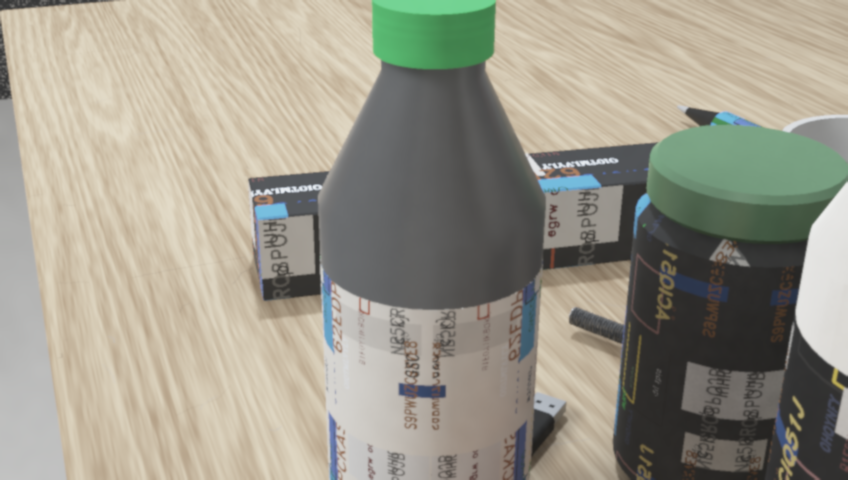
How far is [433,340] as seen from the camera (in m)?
0.28

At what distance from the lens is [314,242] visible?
0.47m

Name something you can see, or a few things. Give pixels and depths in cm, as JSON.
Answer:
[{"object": "jar", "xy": [715, 298], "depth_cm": 31.7}]

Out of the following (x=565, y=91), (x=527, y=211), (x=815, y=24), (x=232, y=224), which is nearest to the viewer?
(x=527, y=211)

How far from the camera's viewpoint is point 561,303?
1.575 feet

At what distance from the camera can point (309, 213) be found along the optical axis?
1.531 ft

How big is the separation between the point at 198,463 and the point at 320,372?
0.07m

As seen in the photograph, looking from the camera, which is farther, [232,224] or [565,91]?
[565,91]

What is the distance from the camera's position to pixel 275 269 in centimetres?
47.4

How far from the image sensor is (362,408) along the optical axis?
29.1 cm

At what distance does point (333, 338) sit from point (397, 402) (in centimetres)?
2.4

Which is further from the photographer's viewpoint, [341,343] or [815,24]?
[815,24]

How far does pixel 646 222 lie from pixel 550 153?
19.8cm

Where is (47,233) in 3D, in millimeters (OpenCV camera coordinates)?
(-183, -3, 538)

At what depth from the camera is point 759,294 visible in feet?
1.03

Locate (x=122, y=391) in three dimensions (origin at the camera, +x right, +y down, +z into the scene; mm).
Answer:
(-114, 57, 419)

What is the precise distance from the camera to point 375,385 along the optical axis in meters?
0.28

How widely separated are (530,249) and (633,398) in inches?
3.86
